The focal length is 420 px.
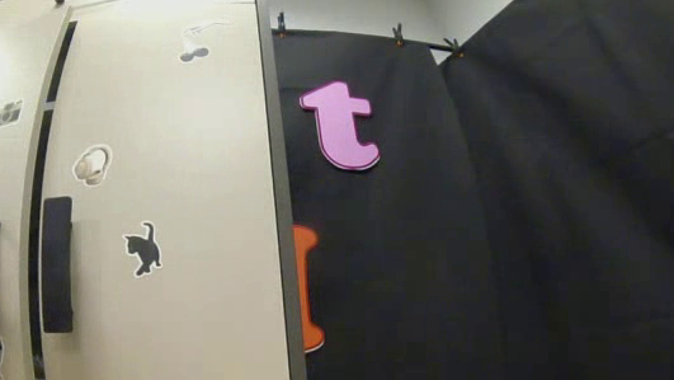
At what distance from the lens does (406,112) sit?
3.570 ft

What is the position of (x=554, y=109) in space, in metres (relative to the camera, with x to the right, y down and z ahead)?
(0.503, -0.228, 0.827)

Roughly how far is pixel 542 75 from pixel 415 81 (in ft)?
1.282

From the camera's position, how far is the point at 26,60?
41.1 cm

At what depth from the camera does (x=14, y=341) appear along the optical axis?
28.1 cm

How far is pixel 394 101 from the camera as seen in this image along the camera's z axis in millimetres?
1102

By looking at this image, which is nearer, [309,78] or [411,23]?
[309,78]

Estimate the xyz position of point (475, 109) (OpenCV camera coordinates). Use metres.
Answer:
(0.392, -0.265, 1.081)

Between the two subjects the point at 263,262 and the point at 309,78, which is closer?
the point at 263,262

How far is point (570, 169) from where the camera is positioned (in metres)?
0.777

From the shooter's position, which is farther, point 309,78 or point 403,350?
point 309,78

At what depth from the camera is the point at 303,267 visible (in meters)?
0.869

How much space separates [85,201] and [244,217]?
170 mm

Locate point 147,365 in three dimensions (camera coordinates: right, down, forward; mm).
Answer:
(-178, 186, 319)

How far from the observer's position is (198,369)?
333 mm

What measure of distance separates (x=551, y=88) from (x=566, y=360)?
669 millimetres

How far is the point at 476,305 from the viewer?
89.1 cm

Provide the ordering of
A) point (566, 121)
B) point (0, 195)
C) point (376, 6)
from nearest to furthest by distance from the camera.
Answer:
point (0, 195) → point (566, 121) → point (376, 6)

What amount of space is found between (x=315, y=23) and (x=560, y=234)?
5.043ft

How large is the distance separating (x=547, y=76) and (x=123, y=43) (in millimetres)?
868

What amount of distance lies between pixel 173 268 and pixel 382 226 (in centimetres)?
63.2

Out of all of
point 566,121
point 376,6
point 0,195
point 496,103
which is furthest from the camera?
point 376,6

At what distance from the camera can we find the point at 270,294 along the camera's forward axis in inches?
14.98
